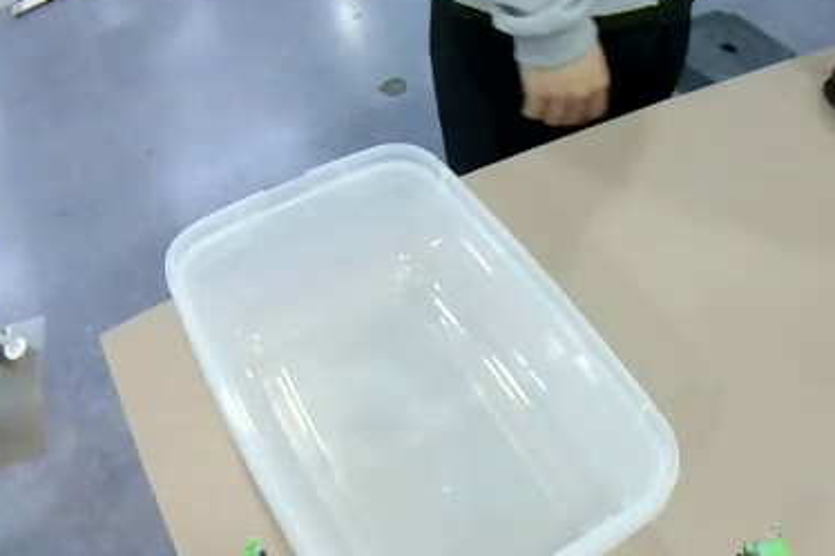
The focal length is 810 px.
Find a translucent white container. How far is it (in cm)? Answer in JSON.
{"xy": [452, 447], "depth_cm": 56.3}
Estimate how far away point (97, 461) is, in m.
1.526
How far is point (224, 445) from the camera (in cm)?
56.3
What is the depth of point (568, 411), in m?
0.537
